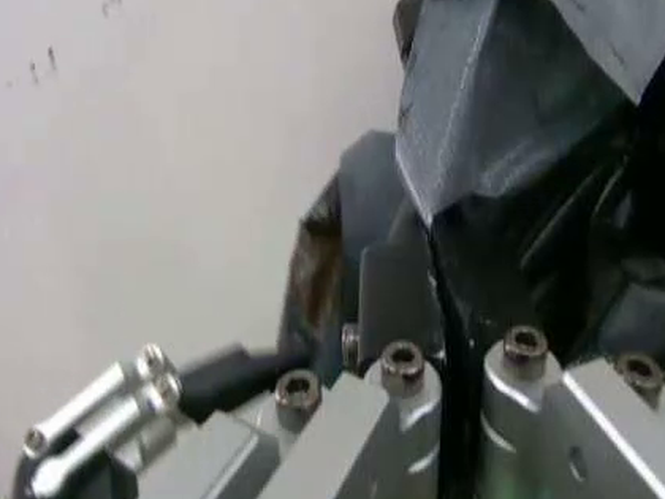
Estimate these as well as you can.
I want to know how far the spot at pixel <372, 32> is from the camera. A rough figure will do. Answer: 35 cm
I want to know how far the spot at pixel <68, 270> is from the camera. A rough figure will do. Answer: 56 cm
I want to know how far the spot at pixel <38, 209> is from the camera. A rough figure will do. Answer: 56 cm
I want to know how far the spot at pixel <200, 175> is from the camera. A rough figure will do. Answer: 45 cm
I want to know how far the spot at pixel <358, 125> is from the camera. A rough figure will do. Answer: 37 cm
